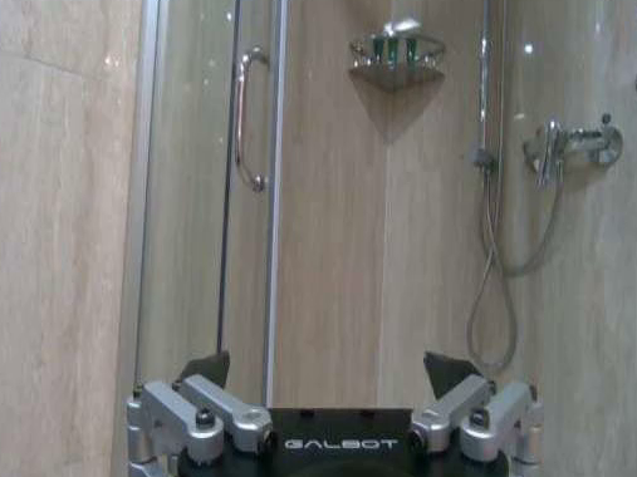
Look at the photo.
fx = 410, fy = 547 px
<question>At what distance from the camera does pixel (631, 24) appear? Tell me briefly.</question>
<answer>About 94 centimetres from the camera.</answer>
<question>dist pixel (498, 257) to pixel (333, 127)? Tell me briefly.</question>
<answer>The distance is about 55 centimetres.</answer>
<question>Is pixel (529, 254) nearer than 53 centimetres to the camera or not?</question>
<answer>Nope</answer>
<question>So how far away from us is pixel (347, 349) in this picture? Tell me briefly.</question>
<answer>It's 131 centimetres away.</answer>
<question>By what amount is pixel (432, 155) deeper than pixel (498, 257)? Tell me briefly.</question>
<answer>Looks like 17 centimetres.</answer>
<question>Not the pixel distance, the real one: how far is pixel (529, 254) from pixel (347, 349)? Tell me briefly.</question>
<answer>About 56 centimetres apart.</answer>
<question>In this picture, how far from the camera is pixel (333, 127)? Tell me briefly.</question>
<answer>Close to 127 centimetres.</answer>
